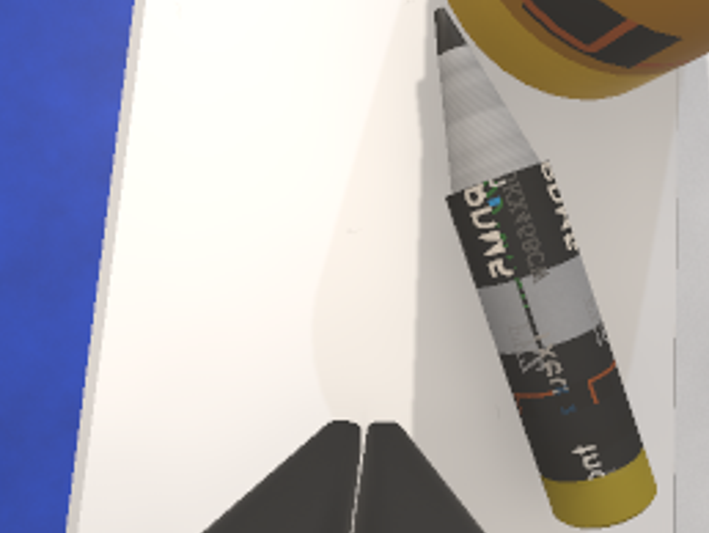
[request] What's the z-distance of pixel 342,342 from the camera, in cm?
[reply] 11.5 cm
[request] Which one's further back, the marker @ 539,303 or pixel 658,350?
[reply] pixel 658,350
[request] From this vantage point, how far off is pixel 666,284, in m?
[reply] 0.128 m
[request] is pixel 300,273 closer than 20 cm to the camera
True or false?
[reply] true
